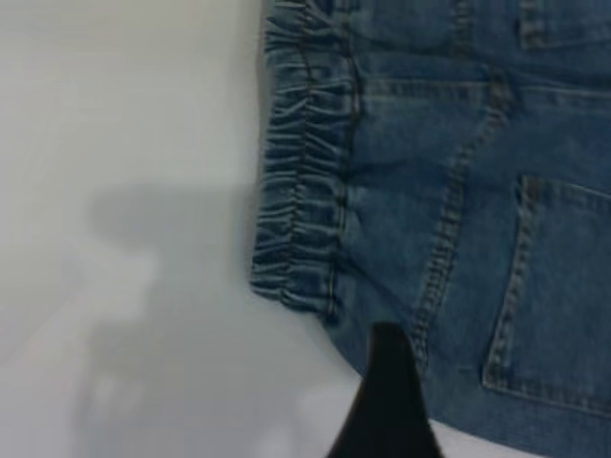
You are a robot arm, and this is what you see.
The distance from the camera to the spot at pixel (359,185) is 29cm.
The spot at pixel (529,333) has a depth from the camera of 32cm.
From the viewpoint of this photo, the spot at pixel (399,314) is 30cm away.
